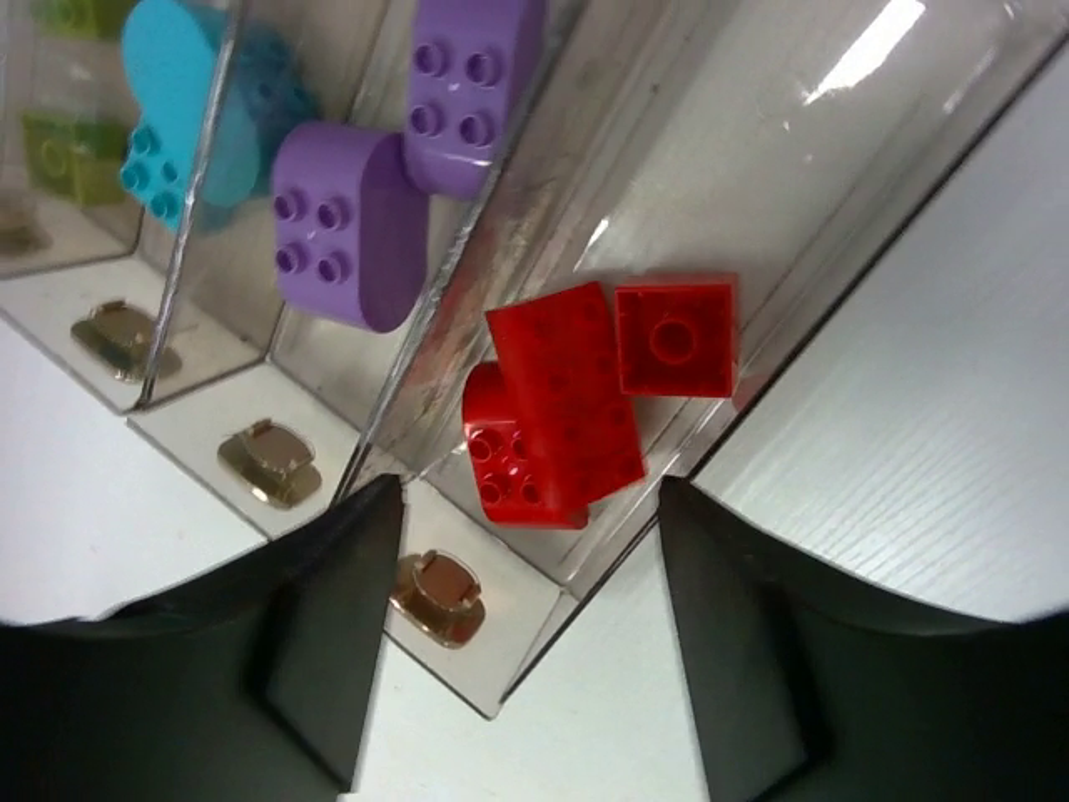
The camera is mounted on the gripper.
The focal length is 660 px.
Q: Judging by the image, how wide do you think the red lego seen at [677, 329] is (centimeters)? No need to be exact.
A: Probably around 3 centimeters.
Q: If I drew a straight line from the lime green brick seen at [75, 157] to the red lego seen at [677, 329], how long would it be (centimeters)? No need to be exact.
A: 24 centimeters or so.
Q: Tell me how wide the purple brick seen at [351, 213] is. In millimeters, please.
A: About 48 millimeters, judging by the image.
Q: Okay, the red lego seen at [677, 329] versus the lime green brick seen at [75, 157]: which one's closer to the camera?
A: The red lego is the nearer one.
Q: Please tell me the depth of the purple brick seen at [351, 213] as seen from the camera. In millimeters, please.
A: Around 189 millimeters.
